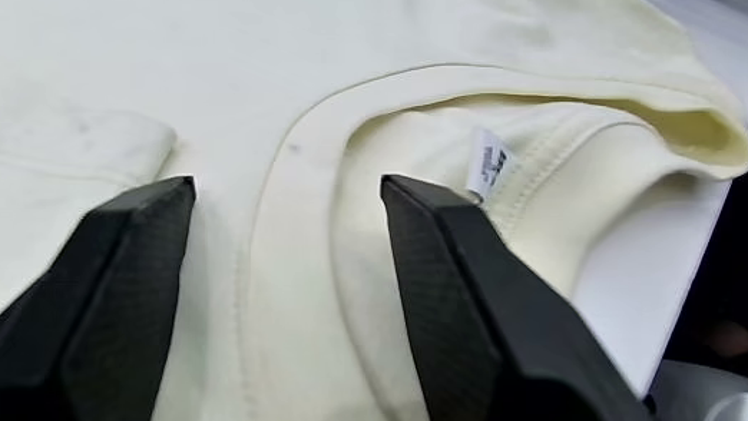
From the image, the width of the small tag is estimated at 1.0 centimeters.
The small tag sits 11.8 centimeters from the camera.
